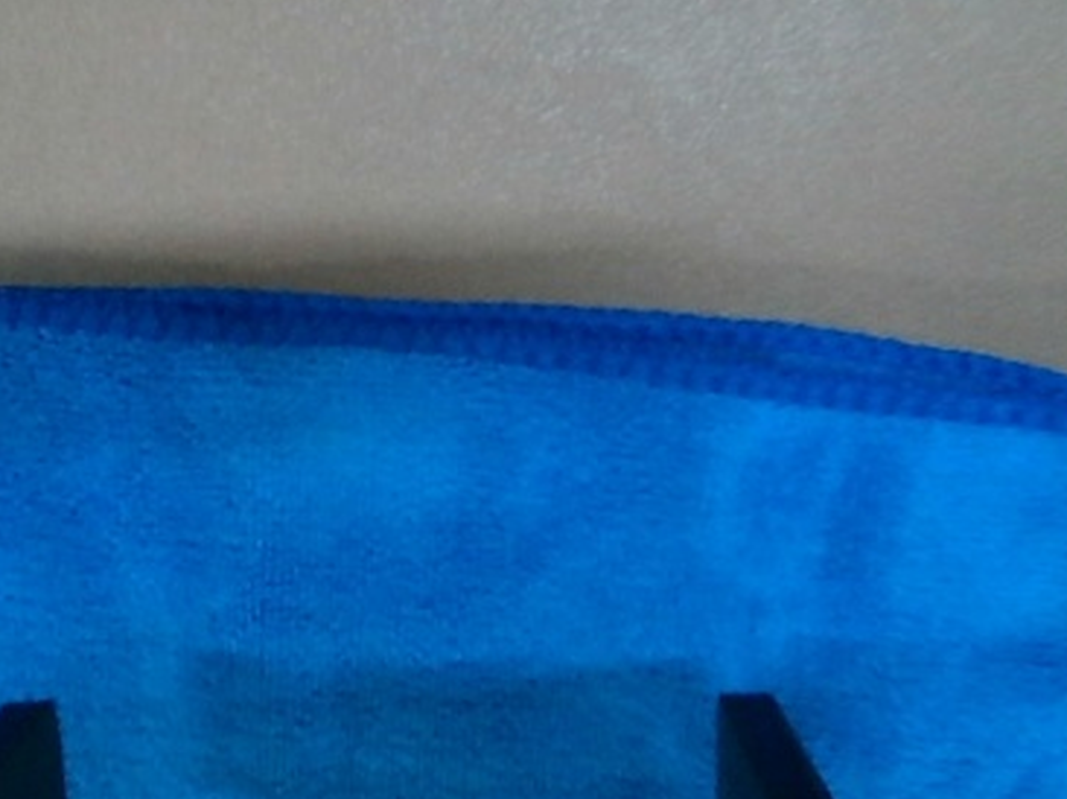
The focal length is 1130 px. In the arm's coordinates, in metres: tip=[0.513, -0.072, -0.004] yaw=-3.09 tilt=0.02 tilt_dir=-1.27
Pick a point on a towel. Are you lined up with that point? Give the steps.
Towel: at (383, 590)
Where the gripper would land: (390, 721)
Offset right in the image ≈ 0.000 m
Offset up in the image ≈ 0.021 m
Image right, in the arm's axes = (cos(yaw), sin(yaw)) = (cos(-3.09), sin(-3.09)) = (-0.999, -0.052)
Image up, in the arm's axes = (-sin(yaw), cos(yaw)) = (0.052, -0.999)
Move = offset right × image right + offset up × image up = 0.000 × (-0.999, -0.052) + 0.021 × (0.052, -0.999) = (0.001, -0.021) m
Goal = tip + move = (0.513, -0.072) + (0.001, -0.021) = (0.514, -0.093) m
Distance to move = √(0.001² + (-0.021)²) = 0.021 m
Lined up (within 0.02 m)? 0.021 ≥ 0.02, so no
